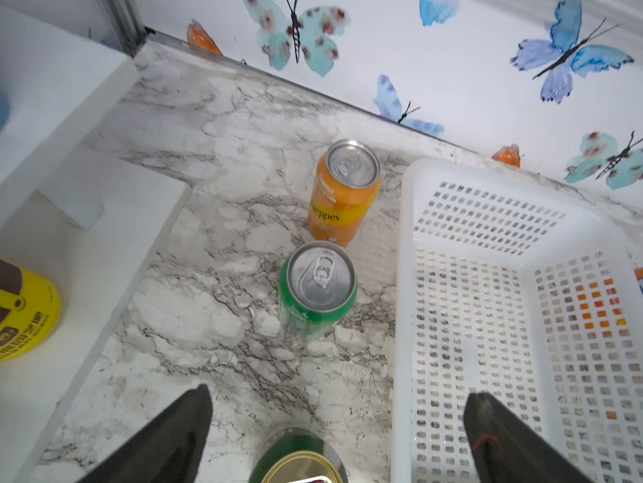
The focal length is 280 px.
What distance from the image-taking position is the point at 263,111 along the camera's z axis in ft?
1.387

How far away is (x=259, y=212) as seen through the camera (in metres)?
0.354

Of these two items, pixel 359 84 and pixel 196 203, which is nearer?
pixel 196 203

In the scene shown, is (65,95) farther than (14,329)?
No

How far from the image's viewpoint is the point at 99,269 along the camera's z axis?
285 millimetres

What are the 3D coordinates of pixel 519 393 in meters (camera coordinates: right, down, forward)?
(0.232, 0.166, 0.306)

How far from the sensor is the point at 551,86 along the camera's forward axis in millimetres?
379

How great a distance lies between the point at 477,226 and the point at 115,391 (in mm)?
419

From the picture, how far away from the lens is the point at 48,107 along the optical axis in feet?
0.589

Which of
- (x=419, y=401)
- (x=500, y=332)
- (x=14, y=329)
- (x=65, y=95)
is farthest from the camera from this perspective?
(x=500, y=332)

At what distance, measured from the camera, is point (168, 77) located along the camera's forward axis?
1.377ft

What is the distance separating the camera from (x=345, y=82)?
0.448 metres

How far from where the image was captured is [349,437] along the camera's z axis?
26.8 cm

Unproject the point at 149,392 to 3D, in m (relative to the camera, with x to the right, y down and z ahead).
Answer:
(-0.158, 0.131, 0.261)

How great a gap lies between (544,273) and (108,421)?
0.504 meters

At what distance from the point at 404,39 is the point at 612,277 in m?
0.373

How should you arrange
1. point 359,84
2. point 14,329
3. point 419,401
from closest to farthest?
point 14,329, point 419,401, point 359,84

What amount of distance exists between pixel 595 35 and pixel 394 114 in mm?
258

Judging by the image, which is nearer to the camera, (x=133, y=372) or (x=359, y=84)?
(x=133, y=372)

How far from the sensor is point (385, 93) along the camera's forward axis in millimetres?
444

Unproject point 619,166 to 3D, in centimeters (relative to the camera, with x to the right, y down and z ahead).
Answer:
(50.1, -11.8, 43.7)

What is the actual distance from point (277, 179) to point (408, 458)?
1.034ft

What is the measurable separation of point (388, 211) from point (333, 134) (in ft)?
0.475
